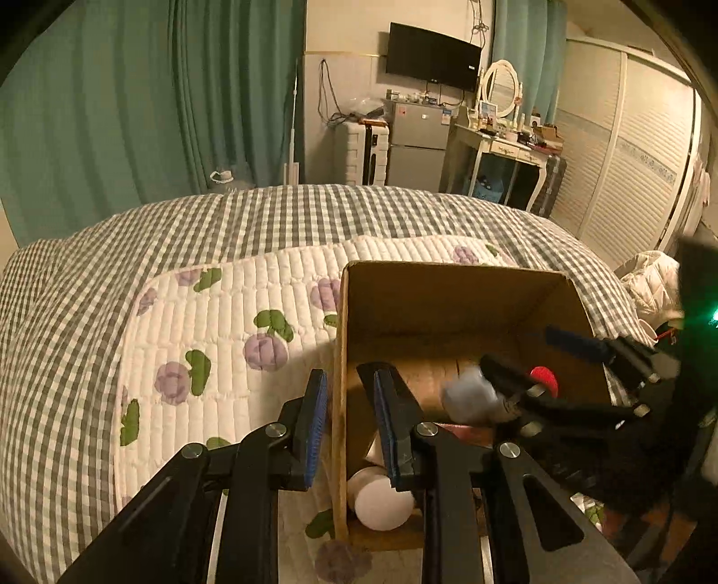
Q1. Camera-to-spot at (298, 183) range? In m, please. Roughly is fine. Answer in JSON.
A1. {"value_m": 2.0}

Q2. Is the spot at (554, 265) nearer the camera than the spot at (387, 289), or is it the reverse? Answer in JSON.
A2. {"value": "spot at (387, 289)"}

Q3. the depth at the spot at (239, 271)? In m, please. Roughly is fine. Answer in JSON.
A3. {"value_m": 0.3}

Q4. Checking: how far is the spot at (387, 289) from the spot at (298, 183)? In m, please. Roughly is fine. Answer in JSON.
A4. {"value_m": 2.0}

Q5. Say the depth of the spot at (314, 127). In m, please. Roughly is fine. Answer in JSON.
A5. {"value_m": 1.7}

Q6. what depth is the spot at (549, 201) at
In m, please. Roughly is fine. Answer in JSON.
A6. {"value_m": 1.8}

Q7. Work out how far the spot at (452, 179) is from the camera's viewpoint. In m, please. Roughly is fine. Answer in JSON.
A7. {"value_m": 1.9}

